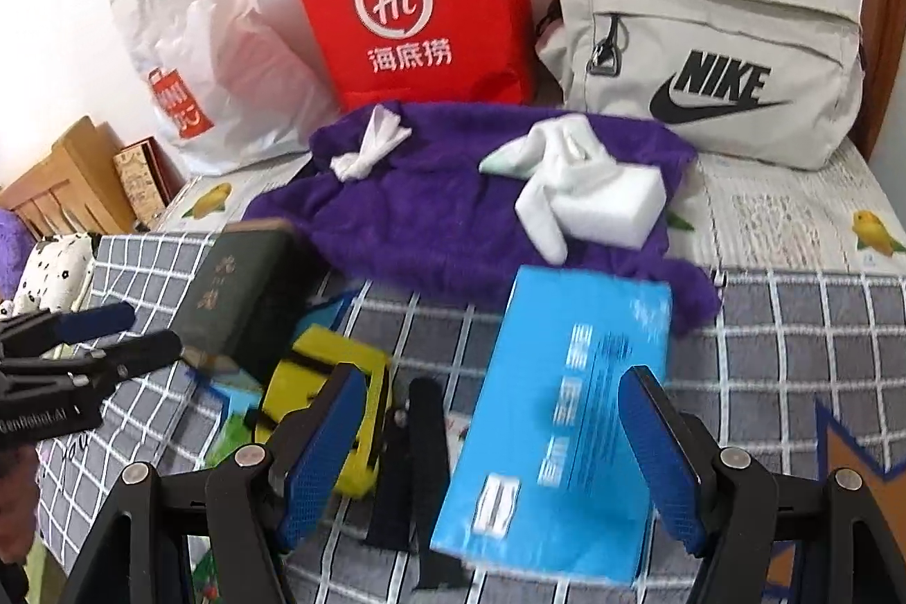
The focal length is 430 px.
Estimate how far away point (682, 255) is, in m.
0.30
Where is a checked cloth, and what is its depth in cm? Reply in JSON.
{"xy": [829, 341], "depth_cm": 22.0}
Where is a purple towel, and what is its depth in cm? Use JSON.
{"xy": [442, 210], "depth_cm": 36.0}
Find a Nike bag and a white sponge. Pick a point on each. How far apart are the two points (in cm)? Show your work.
Nike bag: pixel (704, 65), depth: about 32.3 cm
White sponge: pixel (623, 204), depth: about 26.3 cm
Gap in the image plane: about 17.8 cm
Depth gap = 32.3 - 26.3 = 6.0 cm
Total distance = sqrt(gap in the image plane^2 + depth gap^2) = sqrt(17.8^2 + 6.0^2) = 18.8 cm
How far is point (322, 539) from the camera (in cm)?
19.5
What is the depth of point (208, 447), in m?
0.24
